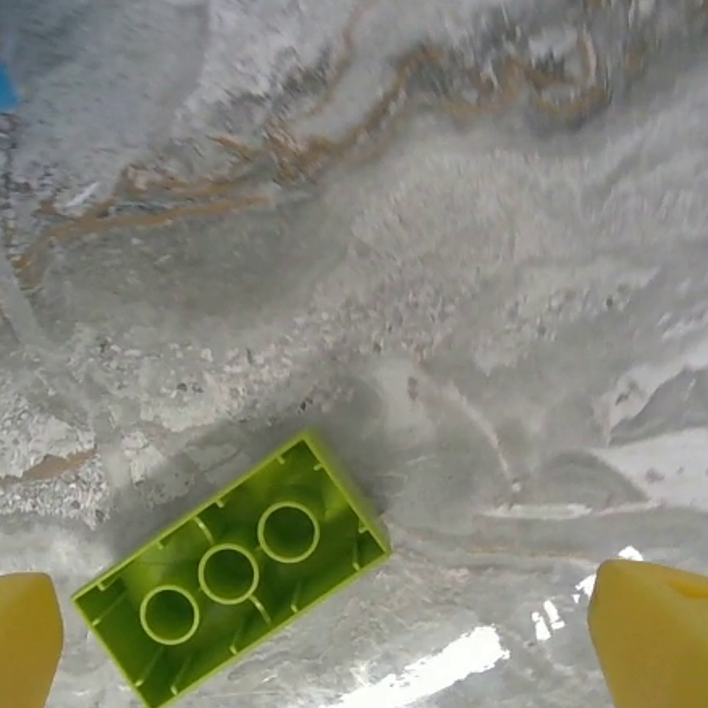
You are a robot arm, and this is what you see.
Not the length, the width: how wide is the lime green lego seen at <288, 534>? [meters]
0.030
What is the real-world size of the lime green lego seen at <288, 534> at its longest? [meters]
0.064
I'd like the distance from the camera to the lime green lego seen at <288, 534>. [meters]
0.141
